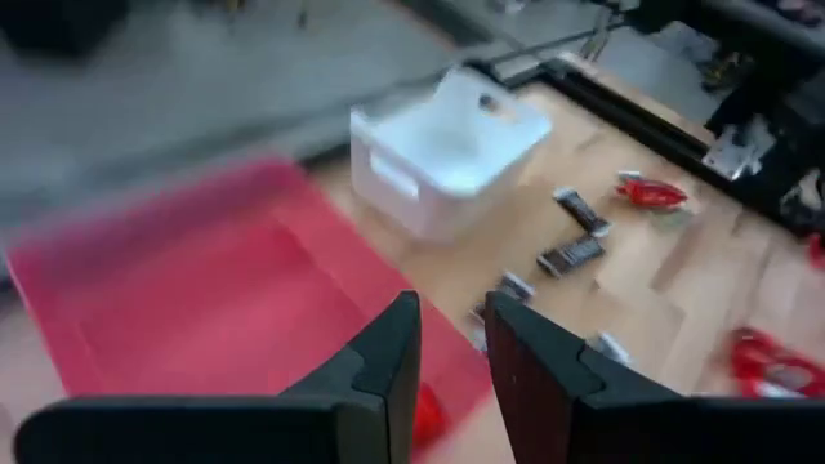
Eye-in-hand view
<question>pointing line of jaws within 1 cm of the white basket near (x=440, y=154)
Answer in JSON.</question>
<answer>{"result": false}</answer>
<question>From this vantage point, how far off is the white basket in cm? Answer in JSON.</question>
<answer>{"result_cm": 49.5}</answer>
